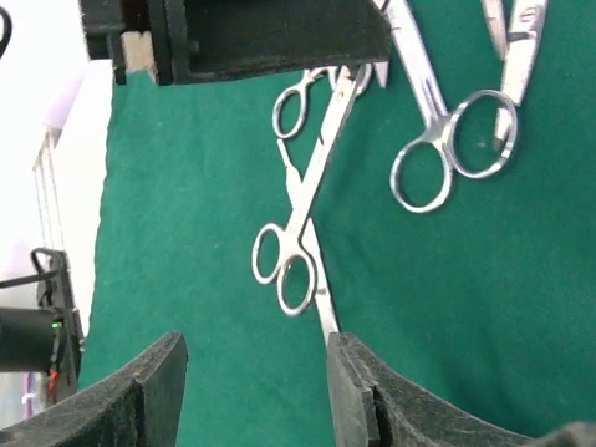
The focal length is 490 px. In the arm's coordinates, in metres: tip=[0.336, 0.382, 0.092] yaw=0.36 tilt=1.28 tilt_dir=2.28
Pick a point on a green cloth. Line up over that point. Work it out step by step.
Green cloth: at (520, 301)
Going straight down, the gripper lands at: (390, 353)
Offset right in the image ≈ 0.053 m
Offset up in the image ≈ 0.012 m
Image right, in the arm's axes = (cos(yaw), sin(yaw)) = (cos(0.36), sin(0.36)) = (0.936, 0.352)
Image up, in the arm's axes = (-sin(yaw), cos(yaw)) = (-0.352, 0.936)
Move = offset right · image right + offset up · image up = 0.053 · (0.936, 0.352) + 0.012 · (-0.352, 0.936) = (0.045, 0.030) m
Target = tip + move = (0.336, 0.382) + (0.045, 0.030) = (0.381, 0.412) m
Distance to move = √(0.045² + 0.030²) = 0.054 m
Lined up before the move (within 0.02 m)? 0.054 ≥ 0.02, so no
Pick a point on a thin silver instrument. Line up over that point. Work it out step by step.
Thin silver instrument: at (441, 122)
Going straight down, the gripper lands at: (390, 353)
Offset right in the image ≈ 0.034 m
Offset up in the image ≈ 0.084 m
Image right, in the arm's axes = (cos(yaw), sin(yaw)) = (cos(0.36), sin(0.36)) = (0.936, 0.352)
Image up, in the arm's axes = (-sin(yaw), cos(yaw)) = (-0.352, 0.936)
Move = offset right · image right + offset up · image up = 0.034 · (0.936, 0.352) + 0.084 · (-0.352, 0.936) = (0.002, 0.091) m
Target = tip + move = (0.336, 0.382) + (0.002, 0.091) = (0.338, 0.473) m
Distance to move = √(0.002² + 0.091²) = 0.091 m
Lined up before the move (within 0.02 m)? 0.091 ≥ 0.02, so no
